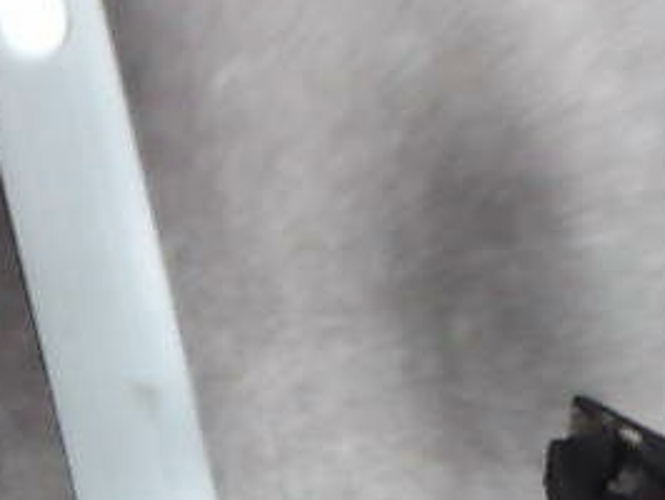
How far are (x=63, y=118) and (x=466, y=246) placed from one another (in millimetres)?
70

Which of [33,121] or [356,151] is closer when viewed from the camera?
[33,121]

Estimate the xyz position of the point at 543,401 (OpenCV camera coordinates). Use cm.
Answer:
(3.3, 2.4, 18.7)

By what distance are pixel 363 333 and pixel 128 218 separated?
0.151ft

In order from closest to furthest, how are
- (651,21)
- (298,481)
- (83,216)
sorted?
(83,216), (298,481), (651,21)

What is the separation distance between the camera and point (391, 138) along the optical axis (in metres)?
0.19

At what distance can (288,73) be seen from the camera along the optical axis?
0.18 metres

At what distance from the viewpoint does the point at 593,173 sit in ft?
0.64

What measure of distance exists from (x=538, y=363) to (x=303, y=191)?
46 mm

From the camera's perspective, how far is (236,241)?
17.7cm

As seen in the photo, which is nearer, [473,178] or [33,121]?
[33,121]

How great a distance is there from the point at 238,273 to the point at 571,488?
6.1cm

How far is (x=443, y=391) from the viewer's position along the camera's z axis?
0.599 feet

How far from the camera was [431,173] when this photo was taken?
0.614 ft

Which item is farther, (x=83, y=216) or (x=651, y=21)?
(x=651, y=21)

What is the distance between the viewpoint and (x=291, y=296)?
17.8 cm

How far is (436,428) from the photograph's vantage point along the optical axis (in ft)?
0.59

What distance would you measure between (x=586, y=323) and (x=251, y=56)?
6.9 cm

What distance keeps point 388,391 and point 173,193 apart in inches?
1.79

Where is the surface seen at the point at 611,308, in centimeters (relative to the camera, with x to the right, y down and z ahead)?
(4.4, 0.9, 19.2)

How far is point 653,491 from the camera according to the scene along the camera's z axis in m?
0.12

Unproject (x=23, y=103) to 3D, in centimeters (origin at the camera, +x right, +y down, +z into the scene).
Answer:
(-4.3, -2.0, 15.3)

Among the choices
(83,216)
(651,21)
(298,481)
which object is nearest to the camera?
(83,216)
